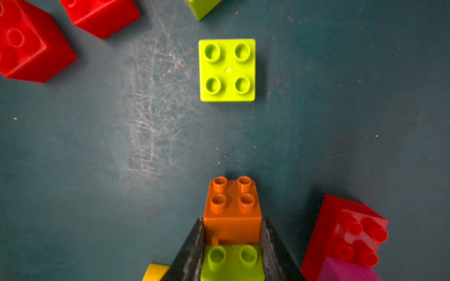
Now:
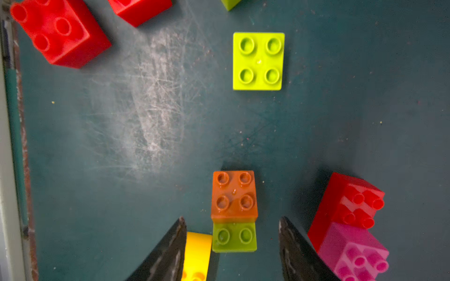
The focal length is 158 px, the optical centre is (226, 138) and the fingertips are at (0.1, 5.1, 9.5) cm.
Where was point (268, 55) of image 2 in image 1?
[238, 63]
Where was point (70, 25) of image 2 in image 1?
[23, 36]
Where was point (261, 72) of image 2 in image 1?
[230, 81]
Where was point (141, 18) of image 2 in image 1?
[107, 30]
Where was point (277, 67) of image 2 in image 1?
[247, 75]
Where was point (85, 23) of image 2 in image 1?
[43, 35]
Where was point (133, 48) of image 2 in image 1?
[100, 61]
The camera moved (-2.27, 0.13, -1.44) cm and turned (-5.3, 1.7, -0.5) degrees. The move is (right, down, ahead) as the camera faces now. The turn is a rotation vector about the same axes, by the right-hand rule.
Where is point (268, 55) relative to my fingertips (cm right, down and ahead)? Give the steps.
Match in image 1: (238, 63)
Lens distortion: small
Corrected for the turn = (238, 63) rotated by (5.3, -1.7, 0.5) degrees = (235, 44)
Parallax in x = 235 - 268 = -33 px
Pixels from centre = 235 - 226 = 9 px
Depth = (focal length * move right - pixels from centre * move ahead) / parallax = (158 * (-2.27) - 9 * (-1.44)) / (-33) = (-358.66 - (-12.96)) / (-33) = -345.7 / (-33) = 10.5 cm
Right of the camera ~ 2.8 cm
Down from the camera ~ -5.1 cm
Offset = (right, down, depth) - fingertips = (2.8, -5.1, 10.5) - (0.1, 5.1, 9.5) = (2.7, -10.2, 1.0) cm
Between the fingers? no
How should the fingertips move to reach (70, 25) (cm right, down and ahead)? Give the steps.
Match in image 1: (23, 36)
Lens distortion: small
Corrected for the turn = (23, 36) rotated by (5.3, -1.7, 0.5) degrees = (-4, 7)
Parallax in x = -4 - 70 = -74 px
Pixels from centre = -4 - 226 = -230 px
Depth = (focal length * move right - pixels from centre * move ahead) / parallax = (158 * (-2.27) - (-230) * (-1.44)) / (-74) = (-358.66 - 331.2) / (-74) = -689.86 / (-74) = 9.3 cm
Right of the camera ~ -9.2 cm
Down from the camera ~ -6.2 cm
Offset = (right, down, depth) - fingertips = (-9.2, -6.2, 9.3) - (0.1, 5.1, 9.5) = (-9.3, -11.3, -0.2) cm
Between the fingers? no
